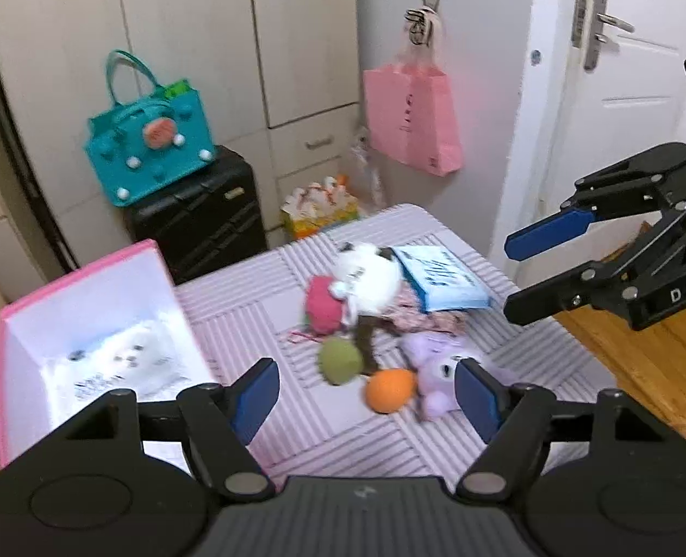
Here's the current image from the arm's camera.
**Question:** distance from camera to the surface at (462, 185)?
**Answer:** 105.4cm

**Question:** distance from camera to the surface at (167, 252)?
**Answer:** 97.4cm

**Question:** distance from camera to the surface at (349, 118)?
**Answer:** 135.3cm

